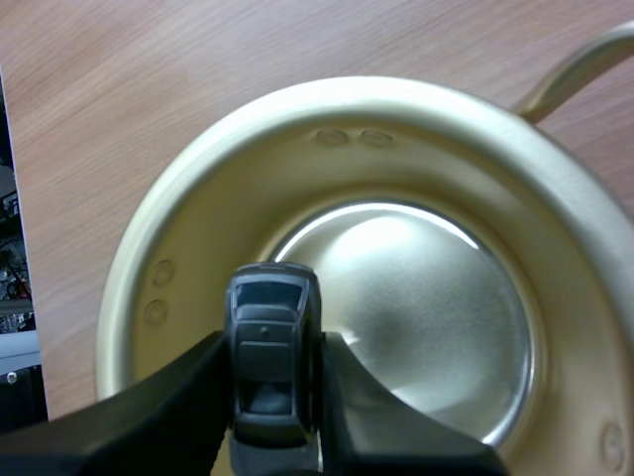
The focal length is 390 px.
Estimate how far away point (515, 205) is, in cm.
10.8
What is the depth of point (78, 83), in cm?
25.5
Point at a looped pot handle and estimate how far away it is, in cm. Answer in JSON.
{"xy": [610, 49], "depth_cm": 14.0}
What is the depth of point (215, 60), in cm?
21.1
